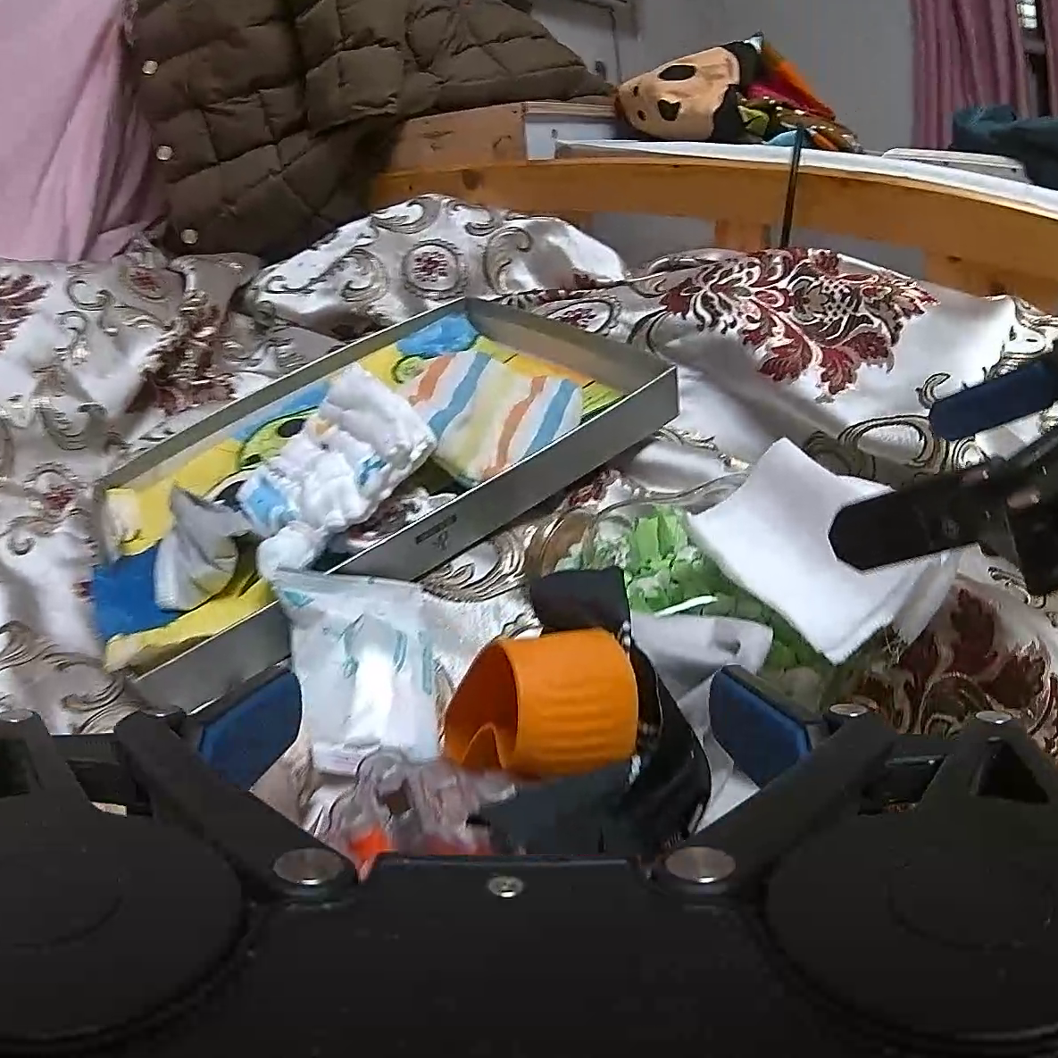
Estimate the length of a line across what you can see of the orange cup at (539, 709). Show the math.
Real span ≈ 4.2 cm
Opposite edges: (533, 637), (545, 776)
Span in the image = sqrt((545 - 533)^2 + (776 - 637)^2) = 140 px
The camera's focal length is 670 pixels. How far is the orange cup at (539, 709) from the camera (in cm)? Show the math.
Depth = focal length * real span / span in the image = 670 * 4.2 / 140 = 20.1 cm
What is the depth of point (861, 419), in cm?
35.9
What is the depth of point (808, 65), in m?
2.142
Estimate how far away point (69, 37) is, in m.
0.735
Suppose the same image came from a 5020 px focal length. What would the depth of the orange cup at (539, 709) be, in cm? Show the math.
Depth = focal length * real span / span in the image = 5020 * 4.2 / 140 = 150.6 cm
